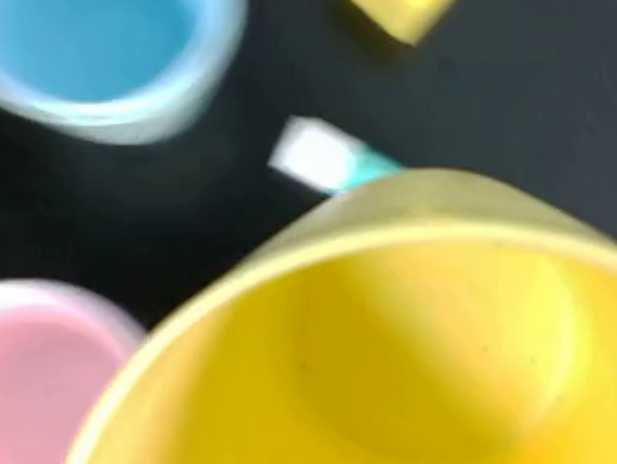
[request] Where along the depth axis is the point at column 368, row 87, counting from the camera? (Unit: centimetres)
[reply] Roughly 35.4 centimetres from the viewpoint.
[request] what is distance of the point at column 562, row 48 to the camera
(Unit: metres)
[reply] It's about 0.357 metres away.
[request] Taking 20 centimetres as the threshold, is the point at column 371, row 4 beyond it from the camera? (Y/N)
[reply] Y
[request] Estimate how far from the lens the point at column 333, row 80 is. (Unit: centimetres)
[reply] 35.3 centimetres, roughly.
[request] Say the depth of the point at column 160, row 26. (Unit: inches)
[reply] About 13.1 inches.
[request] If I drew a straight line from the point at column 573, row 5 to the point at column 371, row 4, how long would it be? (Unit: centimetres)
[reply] Roughly 7.5 centimetres.
